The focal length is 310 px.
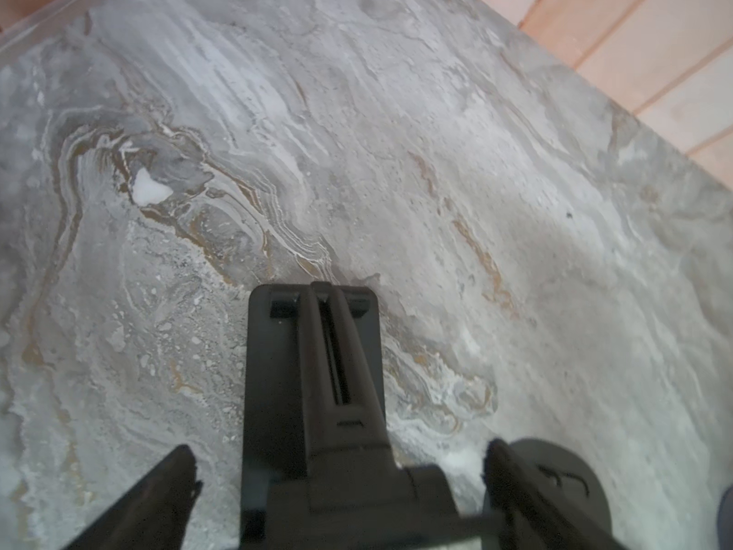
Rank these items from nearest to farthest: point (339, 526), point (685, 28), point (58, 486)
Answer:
point (339, 526) → point (58, 486) → point (685, 28)

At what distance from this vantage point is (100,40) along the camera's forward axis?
0.17 m

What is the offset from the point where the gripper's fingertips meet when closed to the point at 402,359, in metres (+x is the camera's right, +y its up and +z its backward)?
(0.028, 0.008, -0.079)

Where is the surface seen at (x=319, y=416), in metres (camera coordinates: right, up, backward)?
(-0.015, -0.040, -0.091)

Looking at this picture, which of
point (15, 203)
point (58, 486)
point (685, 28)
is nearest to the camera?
point (58, 486)

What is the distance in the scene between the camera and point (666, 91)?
0.29 metres

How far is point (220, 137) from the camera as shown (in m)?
0.17

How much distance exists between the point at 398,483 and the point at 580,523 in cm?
3.7

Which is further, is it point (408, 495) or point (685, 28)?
point (685, 28)

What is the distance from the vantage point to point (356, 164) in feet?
0.65

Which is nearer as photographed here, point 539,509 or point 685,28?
point 539,509

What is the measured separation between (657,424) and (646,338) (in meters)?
0.05

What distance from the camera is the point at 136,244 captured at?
0.479 ft

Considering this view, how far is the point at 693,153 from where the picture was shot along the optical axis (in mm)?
311

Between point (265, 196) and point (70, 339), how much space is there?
0.11 m

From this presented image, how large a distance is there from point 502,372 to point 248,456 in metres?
0.14

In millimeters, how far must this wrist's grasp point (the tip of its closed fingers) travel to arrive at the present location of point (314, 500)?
24

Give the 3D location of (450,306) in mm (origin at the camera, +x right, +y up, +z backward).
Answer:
(49, -18, -191)

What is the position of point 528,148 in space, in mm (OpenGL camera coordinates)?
(122, 90, -248)

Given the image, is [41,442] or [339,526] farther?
[41,442]

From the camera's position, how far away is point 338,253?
17.8 centimetres

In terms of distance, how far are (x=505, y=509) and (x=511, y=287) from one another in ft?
0.48

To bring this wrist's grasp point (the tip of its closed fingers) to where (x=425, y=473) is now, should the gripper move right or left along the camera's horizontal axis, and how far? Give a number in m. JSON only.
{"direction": "right", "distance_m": 0.023}

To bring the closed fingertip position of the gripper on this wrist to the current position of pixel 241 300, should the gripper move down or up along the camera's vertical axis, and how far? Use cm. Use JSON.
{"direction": "up", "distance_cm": 4.0}

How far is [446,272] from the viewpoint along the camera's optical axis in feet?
0.65

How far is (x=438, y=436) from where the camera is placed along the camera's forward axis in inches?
6.56

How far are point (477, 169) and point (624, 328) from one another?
5.62 inches
